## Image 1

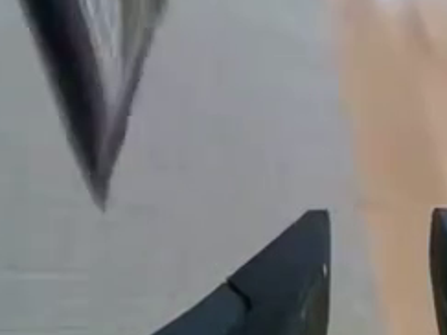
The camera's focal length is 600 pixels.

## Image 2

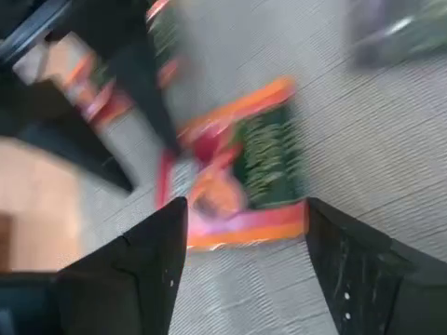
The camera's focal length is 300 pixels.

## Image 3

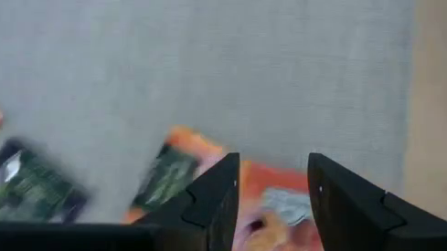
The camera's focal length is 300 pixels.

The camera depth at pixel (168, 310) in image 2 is three inches.
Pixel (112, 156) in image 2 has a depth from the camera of six inches.
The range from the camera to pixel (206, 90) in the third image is eight inches.
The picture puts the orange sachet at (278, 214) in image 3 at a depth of seven inches.
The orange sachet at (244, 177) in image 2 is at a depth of five inches.
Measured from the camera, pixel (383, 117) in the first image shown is fourteen inches away.
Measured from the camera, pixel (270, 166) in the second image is five inches away.
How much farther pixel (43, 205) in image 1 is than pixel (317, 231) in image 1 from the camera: seven inches.
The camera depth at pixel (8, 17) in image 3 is nine inches.
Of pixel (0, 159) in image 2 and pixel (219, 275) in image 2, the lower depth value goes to pixel (219, 275) in image 2.
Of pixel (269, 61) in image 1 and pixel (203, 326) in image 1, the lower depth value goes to pixel (203, 326) in image 1.
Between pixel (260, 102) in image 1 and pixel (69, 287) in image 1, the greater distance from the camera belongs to pixel (260, 102) in image 1.
